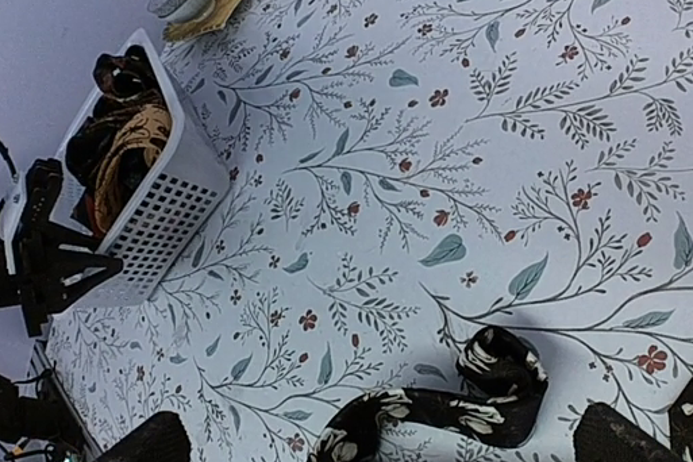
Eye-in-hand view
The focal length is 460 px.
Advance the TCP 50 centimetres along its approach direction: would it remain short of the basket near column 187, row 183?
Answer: no
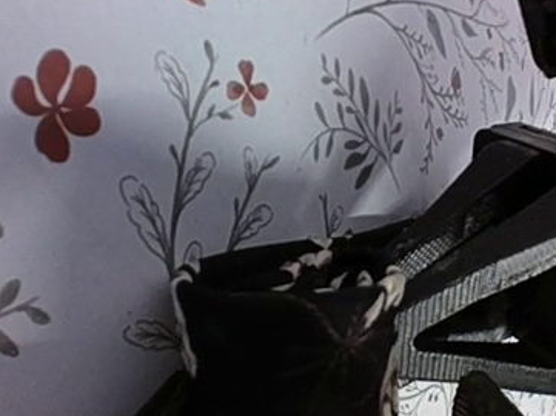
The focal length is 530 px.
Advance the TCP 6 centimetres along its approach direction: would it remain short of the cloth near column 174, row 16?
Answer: no
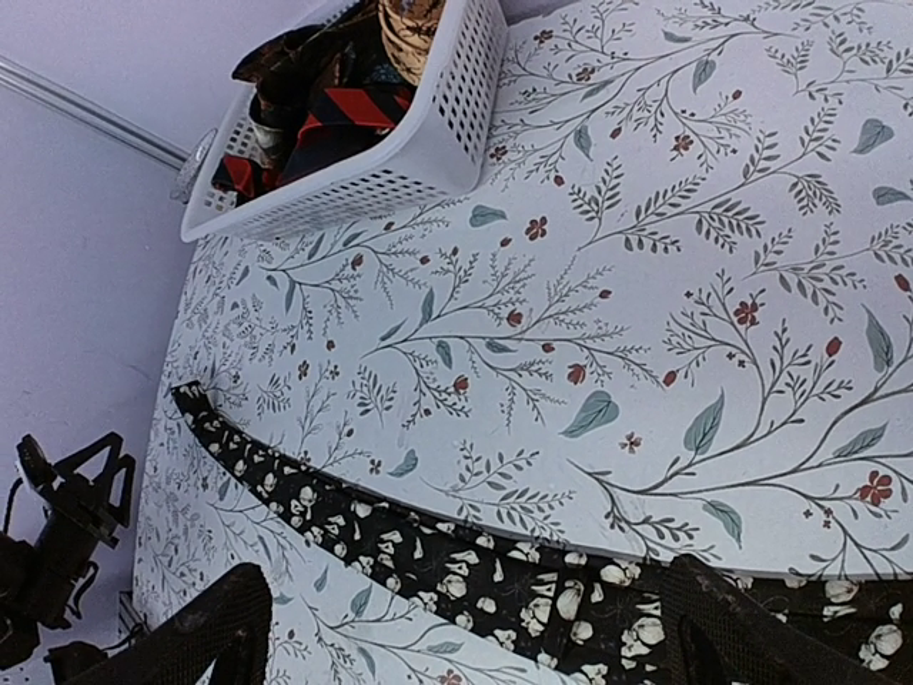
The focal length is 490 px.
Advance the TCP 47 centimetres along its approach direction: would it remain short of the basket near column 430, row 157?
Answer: no
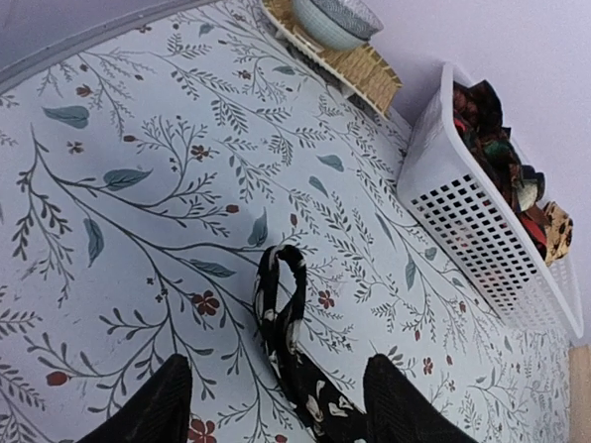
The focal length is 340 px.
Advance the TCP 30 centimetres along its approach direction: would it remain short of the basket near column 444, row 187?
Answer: no
